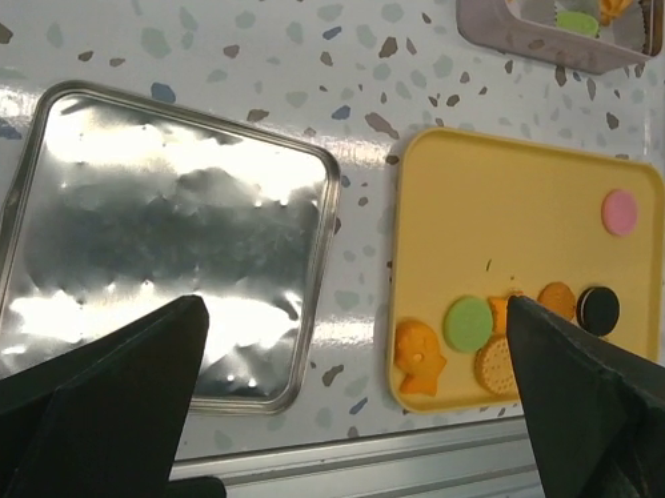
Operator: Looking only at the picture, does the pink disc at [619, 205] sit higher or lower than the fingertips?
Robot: higher
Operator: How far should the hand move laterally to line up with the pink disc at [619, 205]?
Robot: 23.7 centimetres right
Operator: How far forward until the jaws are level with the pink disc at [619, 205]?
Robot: ~26.0 centimetres
